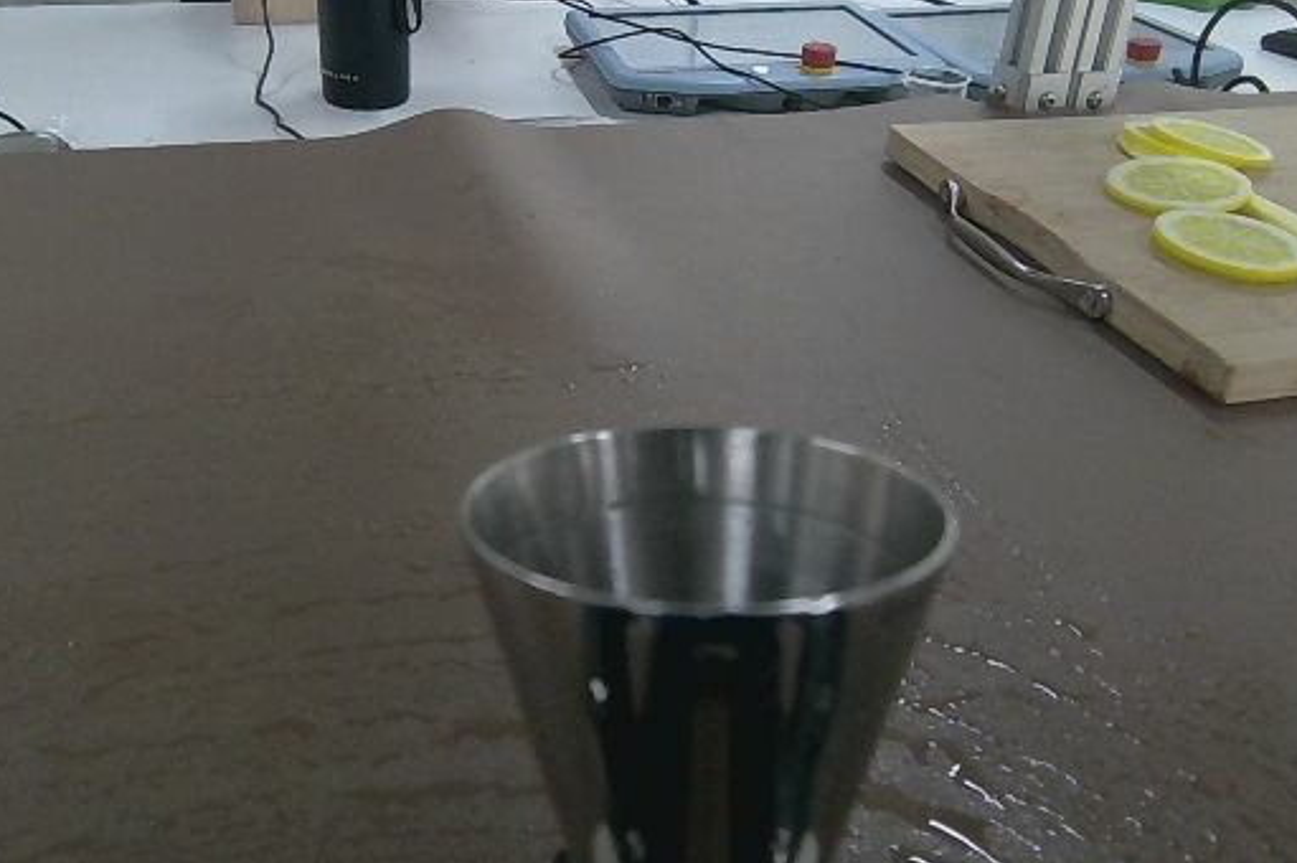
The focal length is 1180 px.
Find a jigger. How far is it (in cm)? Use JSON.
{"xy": [656, 658], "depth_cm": 14.5}
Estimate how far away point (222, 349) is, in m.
0.405
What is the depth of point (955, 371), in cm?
41.7
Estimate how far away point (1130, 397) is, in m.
0.407
